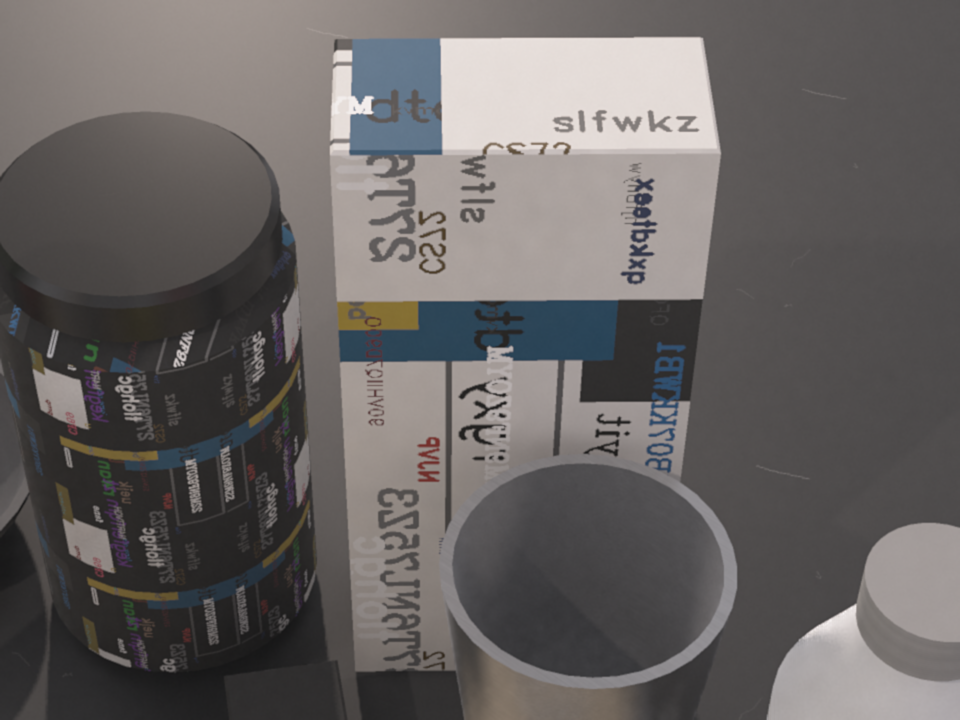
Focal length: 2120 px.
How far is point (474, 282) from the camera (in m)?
0.482
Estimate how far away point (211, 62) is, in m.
0.778
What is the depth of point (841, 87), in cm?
77.2
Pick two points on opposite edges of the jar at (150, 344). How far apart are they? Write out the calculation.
True size ≈ 15.5 cm
Edge pixels: (135, 112), (173, 671)
Apparent size = √((173 - 135)² + (671 - 112)²) = 560 px
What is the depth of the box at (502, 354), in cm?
50.2
